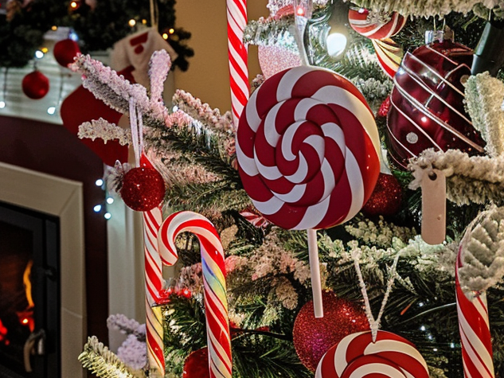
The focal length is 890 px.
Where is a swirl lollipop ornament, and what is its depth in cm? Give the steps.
Position in the image: (307, 154)
Endpoints: (302, 66), (318, 317)
Span in pixels = √((318 - 302)² + (317 - 66)²) = 252 px
Actual span ≈ 16.6 cm
Distance from the camera = focal length · actual span / span in pixels = 890 · 16.6 / 252 = 58.6 cm
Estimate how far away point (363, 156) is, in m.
0.569
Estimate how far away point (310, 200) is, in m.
0.589
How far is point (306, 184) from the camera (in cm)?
59.0
